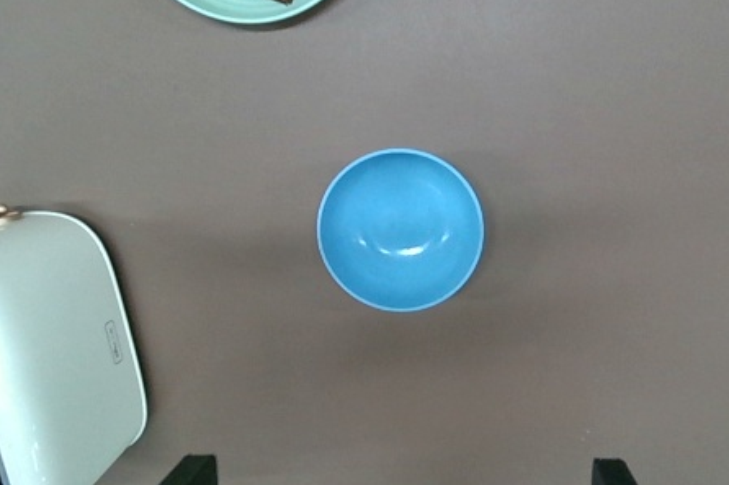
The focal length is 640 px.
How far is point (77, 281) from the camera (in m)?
0.50
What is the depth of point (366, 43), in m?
0.52
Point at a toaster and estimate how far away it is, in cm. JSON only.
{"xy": [35, 405], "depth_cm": 43.3}
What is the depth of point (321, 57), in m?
0.53
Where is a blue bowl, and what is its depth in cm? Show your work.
Location: (401, 229)
Endpoints: (317, 230), (484, 230)
Apparent size = 484 - 317 = 167 px
Real size ≈ 13.6 cm
Distance from the camera = focal length * real size / apparent size = 640 * 13.6 / 167 = 52.1 cm
